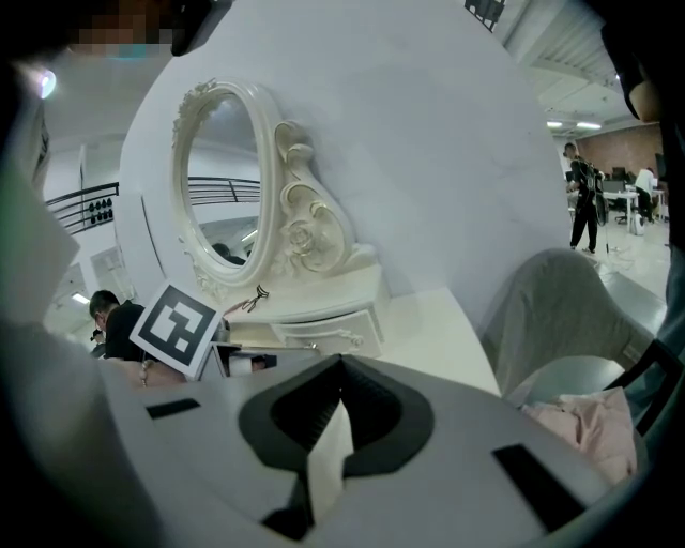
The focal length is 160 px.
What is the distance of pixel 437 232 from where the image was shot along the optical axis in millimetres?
273

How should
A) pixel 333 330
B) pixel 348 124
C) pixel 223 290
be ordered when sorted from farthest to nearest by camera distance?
pixel 223 290
pixel 348 124
pixel 333 330

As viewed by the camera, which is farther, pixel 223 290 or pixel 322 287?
pixel 223 290

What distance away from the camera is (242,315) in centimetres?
31.2

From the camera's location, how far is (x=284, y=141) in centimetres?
25.1

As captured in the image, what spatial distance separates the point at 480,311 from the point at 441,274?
0.445ft

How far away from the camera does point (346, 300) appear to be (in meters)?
0.204

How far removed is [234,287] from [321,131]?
0.475 meters

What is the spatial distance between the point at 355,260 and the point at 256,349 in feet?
0.721

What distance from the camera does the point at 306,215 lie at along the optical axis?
301 mm

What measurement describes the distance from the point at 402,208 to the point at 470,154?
0.542ft

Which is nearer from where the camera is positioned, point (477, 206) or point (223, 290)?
point (477, 206)

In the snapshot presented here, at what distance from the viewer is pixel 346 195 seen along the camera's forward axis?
0.983 ft

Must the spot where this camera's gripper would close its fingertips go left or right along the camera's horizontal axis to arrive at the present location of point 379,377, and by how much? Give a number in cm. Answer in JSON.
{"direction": "right", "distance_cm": 2.4}

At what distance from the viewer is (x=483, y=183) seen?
0.215m

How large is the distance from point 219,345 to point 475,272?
1.330ft

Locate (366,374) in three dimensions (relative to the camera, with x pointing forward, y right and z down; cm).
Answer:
(7.5, 1.1, 5.2)

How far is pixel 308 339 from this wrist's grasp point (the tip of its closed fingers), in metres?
0.149

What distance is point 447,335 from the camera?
195 millimetres

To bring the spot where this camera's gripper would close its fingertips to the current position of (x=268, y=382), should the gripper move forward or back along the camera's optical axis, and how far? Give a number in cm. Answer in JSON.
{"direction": "back", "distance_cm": 4.2}

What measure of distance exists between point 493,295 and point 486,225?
0.152 meters

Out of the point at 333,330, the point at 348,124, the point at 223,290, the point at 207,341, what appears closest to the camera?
the point at 207,341

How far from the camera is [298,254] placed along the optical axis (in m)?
0.320

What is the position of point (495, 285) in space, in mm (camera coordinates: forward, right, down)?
(263, 312, 25)

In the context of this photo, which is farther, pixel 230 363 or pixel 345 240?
pixel 345 240

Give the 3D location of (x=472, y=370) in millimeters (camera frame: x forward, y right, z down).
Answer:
(133, 140, 107)

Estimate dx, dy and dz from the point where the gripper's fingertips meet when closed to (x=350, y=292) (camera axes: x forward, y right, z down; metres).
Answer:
(0.118, 0.015, -0.026)
